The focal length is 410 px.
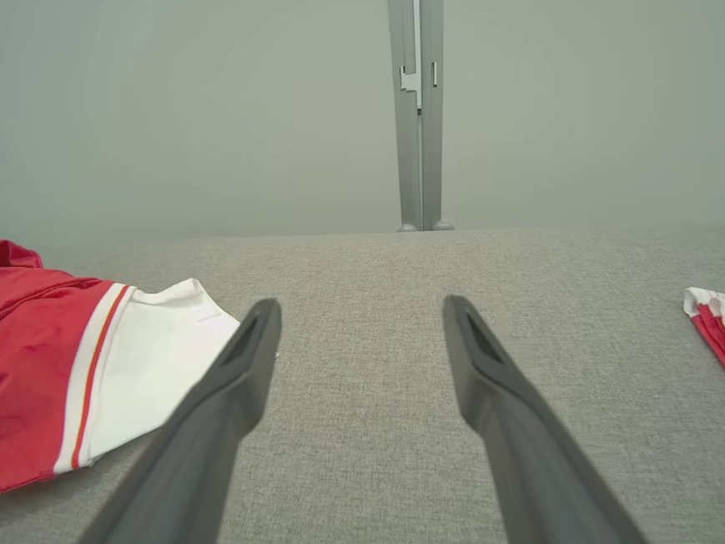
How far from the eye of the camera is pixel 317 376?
26.3 centimetres

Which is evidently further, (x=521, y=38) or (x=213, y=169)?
(x=213, y=169)

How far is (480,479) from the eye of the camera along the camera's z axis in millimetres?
200

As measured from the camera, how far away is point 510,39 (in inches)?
23.78

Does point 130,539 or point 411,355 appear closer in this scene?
point 130,539

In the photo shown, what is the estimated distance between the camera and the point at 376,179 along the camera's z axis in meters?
0.731

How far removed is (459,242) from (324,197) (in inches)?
15.62

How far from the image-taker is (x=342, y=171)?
2.397 feet

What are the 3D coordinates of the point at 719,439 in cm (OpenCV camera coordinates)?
(18.2, 8.5, 20.7)

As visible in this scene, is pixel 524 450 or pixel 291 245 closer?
pixel 524 450

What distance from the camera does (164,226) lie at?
0.834 meters

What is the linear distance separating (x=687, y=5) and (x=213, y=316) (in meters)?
0.727

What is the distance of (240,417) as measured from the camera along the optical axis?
0.266 feet

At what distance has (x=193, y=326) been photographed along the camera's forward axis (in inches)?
12.26

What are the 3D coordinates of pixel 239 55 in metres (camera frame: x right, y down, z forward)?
(-0.199, -0.349, 0.652)

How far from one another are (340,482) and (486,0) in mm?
649

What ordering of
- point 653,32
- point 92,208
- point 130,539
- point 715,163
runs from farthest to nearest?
point 92,208 → point 715,163 → point 653,32 → point 130,539

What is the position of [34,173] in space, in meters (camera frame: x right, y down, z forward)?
(-0.678, -0.203, 0.808)

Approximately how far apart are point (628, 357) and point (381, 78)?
544mm

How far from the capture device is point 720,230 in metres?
0.412

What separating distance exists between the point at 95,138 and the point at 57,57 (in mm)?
142

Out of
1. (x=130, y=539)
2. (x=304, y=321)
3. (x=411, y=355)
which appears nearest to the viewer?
(x=130, y=539)

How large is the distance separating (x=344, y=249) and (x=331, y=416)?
0.216 m
